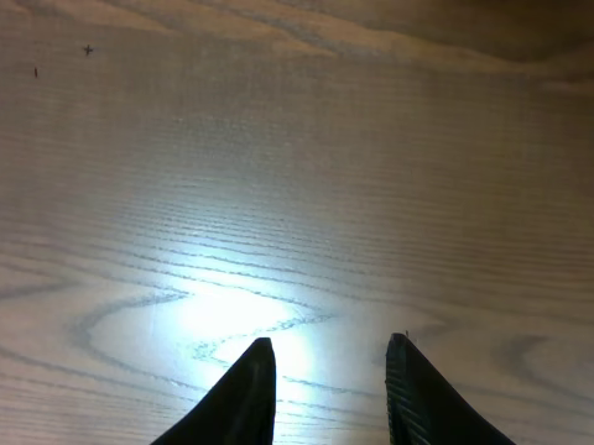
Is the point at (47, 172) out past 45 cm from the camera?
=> No
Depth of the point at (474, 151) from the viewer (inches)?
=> 10.6 in
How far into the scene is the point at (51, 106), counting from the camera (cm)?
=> 28.1 cm
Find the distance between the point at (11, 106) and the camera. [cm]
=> 28.2 cm
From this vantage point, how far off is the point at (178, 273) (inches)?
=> 11.8 in
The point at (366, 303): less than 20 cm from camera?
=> No
